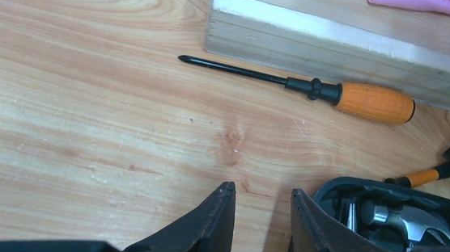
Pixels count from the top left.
Prompt: Current distance from fingertips to the screwdriver at [298, 84], in cm? No need to be exact. Leave out the unit.
Response: 12

